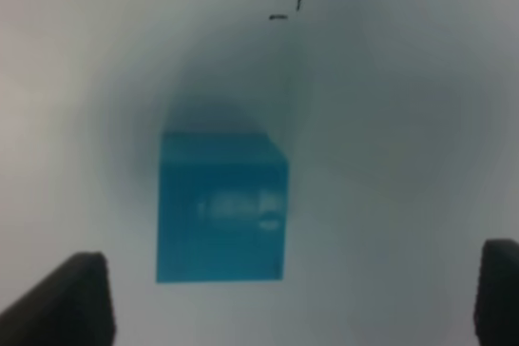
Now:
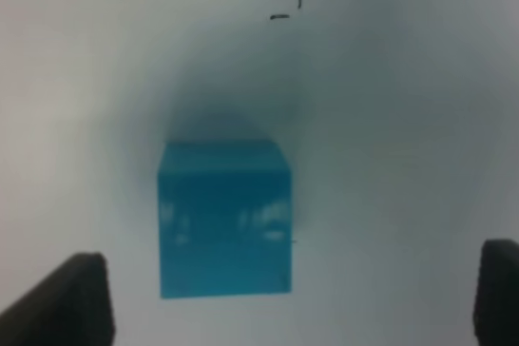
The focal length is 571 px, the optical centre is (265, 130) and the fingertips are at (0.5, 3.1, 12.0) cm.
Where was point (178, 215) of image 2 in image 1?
[176, 204]
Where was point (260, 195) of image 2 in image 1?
[257, 186]
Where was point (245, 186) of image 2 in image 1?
[243, 178]
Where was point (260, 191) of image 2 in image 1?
[258, 183]
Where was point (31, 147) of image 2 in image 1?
[30, 135]
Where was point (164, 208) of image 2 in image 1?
[162, 197]
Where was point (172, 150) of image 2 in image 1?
[170, 141]
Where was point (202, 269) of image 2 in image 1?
[198, 256]
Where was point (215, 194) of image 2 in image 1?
[214, 184]
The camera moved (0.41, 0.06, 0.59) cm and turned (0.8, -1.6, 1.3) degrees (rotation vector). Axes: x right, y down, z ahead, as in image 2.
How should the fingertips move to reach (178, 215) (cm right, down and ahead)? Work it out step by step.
Match in image 1: (176, 204)
Lens distortion: small
With the camera's turn undone = (176, 204) rotated by (-0.8, 1.6, -1.3) degrees = (194, 214)
Parallax in x = 194 - 178 = 16 px
Pixels from centre = 194 - 265 = -71 px
Depth = (focal length * move right - pixels from centre * move ahead) / parallax = (571 * 0.41 - (-71) * 0.59) / 16 = (234.11 - (-41.89)) / 16 = 276 / 16 = 17.2 cm
Right of the camera = (x - centre x) * depth / focal length = (178 - 265) * 17.2 / 571 = -2.6 cm
Down from the camera = (y - centre y) * depth / focal length = (215 - 130) * 17.2 / 571 = 2.6 cm
From the fingertips = (right, down, depth) - fingertips = (-2.6, 2.6, 17.2) - (0.5, 3.1, 12.0) = (-3.1, -0.5, 5.2) cm
Is that point where the fingertips would close? no
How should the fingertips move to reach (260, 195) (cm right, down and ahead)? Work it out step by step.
Match in image 1: (257, 186)
Lens distortion: small
With the camera's turn undone = (257, 186) rotated by (-0.8, 1.6, -1.3) degrees = (274, 194)
Parallax in x = 274 - 260 = 14 px
Pixels from centre = 274 - 265 = 9 px
Depth = (focal length * move right - pixels from centre * move ahead) / parallax = (571 * 0.41 - 9 * 0.59) / 14 = (234.11 - 5.31) / 14 = 228.8 / 14 = 16.3 cm
Right of the camera = (x - centre x) * depth / focal length = (260 - 265) * 16.3 / 571 = -0.1 cm
Down from the camera = (y - centre y) * depth / focal length = (195 - 130) * 16.3 / 571 = 1.9 cm
From the fingertips = (right, down, depth) - fingertips = (-0.1, 1.9, 16.3) - (0.5, 3.1, 12.0) = (-0.6, -1.2, 4.3) cm
Is that point where the fingertips would close? no
